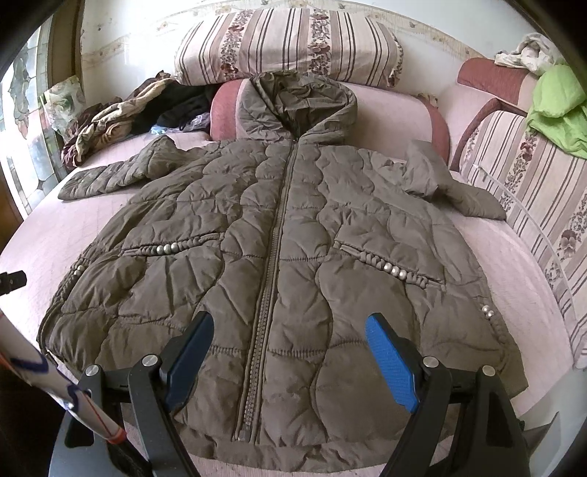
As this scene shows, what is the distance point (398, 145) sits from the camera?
60.4cm

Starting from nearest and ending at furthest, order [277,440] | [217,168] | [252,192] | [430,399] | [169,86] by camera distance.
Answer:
1. [430,399]
2. [277,440]
3. [252,192]
4. [217,168]
5. [169,86]

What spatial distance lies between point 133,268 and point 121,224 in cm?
9.7

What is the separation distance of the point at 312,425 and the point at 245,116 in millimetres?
632

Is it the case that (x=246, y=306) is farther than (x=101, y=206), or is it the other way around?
(x=101, y=206)

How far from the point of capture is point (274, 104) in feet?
1.623

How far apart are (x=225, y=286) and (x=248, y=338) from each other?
53 mm

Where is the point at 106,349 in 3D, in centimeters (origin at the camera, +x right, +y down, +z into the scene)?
(-15.5, 8.1, 13.1)

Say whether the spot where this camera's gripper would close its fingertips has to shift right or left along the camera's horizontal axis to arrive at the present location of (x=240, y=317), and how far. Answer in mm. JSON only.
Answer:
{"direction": "left", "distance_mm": 40}

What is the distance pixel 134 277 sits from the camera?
20.0 centimetres

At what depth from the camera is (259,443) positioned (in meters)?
0.109

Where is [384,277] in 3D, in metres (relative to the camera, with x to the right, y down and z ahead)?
(0.095, 0.024, 0.211)

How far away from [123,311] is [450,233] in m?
0.405

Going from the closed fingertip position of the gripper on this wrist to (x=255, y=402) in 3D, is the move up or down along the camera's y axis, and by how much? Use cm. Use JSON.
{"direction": "down", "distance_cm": 6.6}

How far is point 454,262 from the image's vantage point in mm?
237

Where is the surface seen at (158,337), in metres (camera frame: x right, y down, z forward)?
(-0.102, 0.065, 0.146)

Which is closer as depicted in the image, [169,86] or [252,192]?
[252,192]

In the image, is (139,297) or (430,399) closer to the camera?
(430,399)

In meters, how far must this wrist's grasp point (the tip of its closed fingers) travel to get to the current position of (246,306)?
0.061

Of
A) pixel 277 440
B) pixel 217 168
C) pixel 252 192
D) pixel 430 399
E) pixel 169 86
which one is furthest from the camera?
pixel 169 86

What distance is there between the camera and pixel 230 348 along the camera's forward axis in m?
0.151

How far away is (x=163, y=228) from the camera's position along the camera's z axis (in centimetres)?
24.5

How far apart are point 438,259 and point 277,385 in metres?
0.241

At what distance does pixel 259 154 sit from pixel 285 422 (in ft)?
1.531

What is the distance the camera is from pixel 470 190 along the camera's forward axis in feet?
1.461

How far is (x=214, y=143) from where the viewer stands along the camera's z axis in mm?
507

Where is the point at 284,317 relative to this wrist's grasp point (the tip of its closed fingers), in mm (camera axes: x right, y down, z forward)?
(-6, 15, 45)
